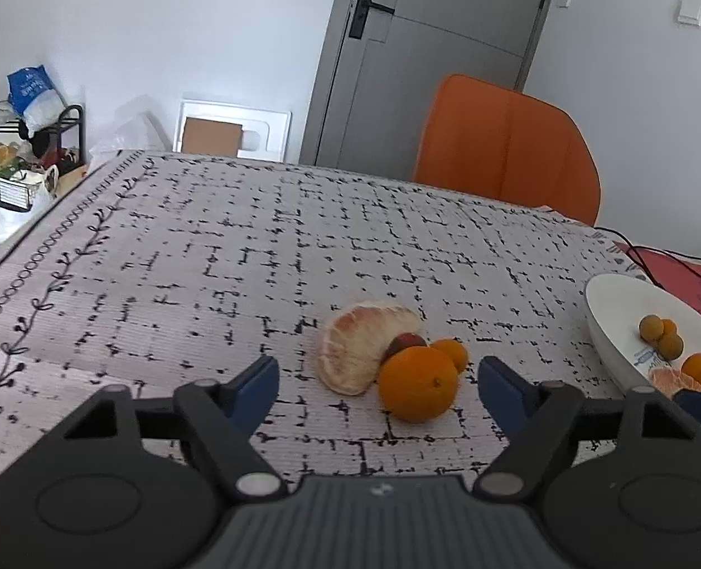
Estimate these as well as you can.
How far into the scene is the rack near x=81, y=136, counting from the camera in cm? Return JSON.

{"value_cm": 146.3}

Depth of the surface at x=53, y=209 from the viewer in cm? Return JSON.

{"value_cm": 30.7}

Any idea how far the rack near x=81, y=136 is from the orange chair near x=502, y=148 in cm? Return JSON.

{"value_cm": 169.7}

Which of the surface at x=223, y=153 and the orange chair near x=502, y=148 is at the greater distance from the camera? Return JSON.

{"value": "surface at x=223, y=153"}

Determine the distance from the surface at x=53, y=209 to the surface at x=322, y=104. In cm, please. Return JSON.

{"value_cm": 143.3}

